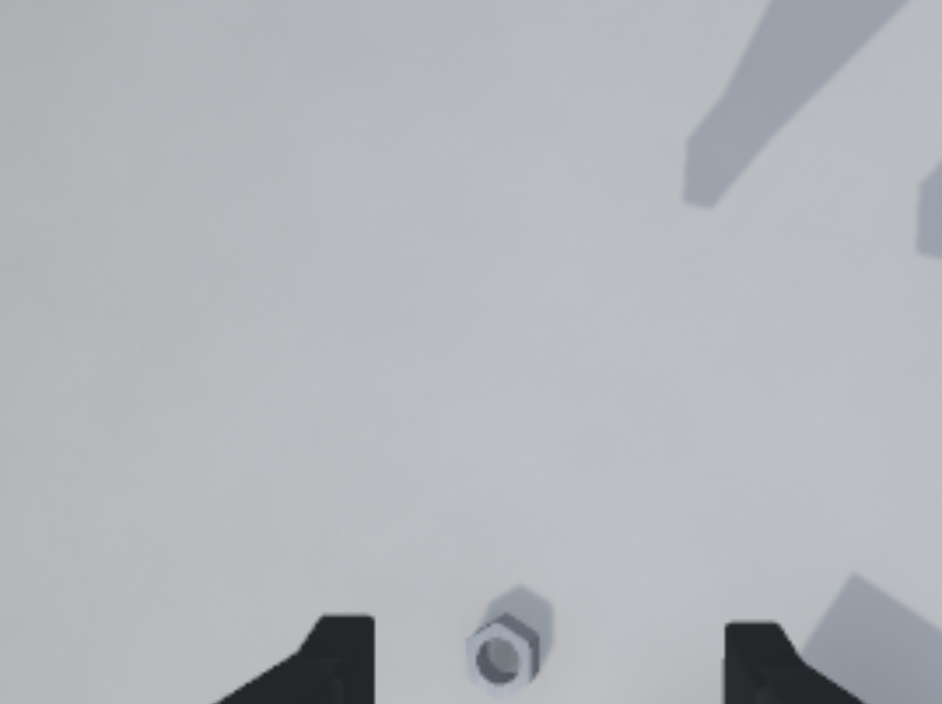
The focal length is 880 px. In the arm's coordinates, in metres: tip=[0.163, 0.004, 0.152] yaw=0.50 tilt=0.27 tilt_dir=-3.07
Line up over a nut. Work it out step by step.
Nut: at (488, 670)
Spot straight below the gripper: (642, 543)
Gap right in the image: about -0.038 m
Gap up in the image: about -0.032 m
Image right, in the arm's axes = (cos(yaw), sin(yaw)) = (cos(0.50), sin(0.50)) = (0.878, 0.479)
Image up, in the arm's axes = (-sin(yaw), cos(yaw)) = (-0.479, 0.878)
Move = gap right * image right + gap up * image up = -0.038 * (0.878, 0.479) + (-0.032) * (-0.479, 0.878) = (-0.018, -0.046) m
Goal = tip + move = (0.163, 0.004) + (-0.018, -0.046) = (0.145, -0.042) m
Distance to move = sqrt((-0.018)^2 + (-0.046)^2) = 0.049 m
Lined up already (within 0.02 m)? 0.049 >= 0.02, so no
